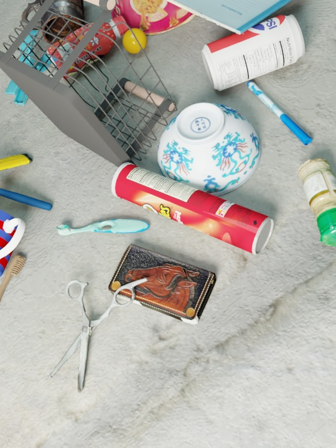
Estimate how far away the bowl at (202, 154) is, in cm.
77.4
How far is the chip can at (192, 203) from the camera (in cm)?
74.3
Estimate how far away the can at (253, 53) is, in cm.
82.7
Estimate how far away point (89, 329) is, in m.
0.703
